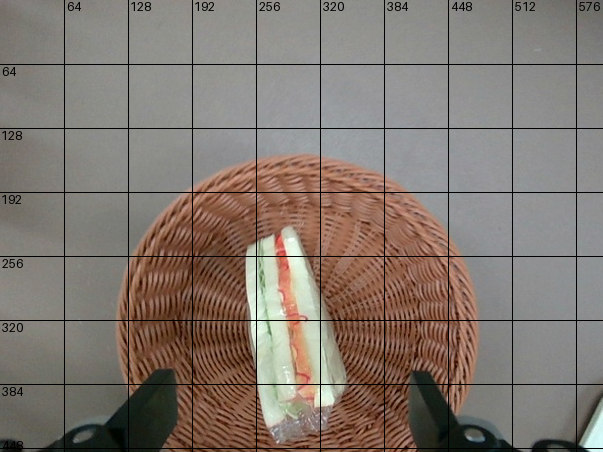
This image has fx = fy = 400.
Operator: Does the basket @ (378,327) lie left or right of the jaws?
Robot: right
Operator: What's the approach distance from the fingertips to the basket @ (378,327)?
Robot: around 7.4in
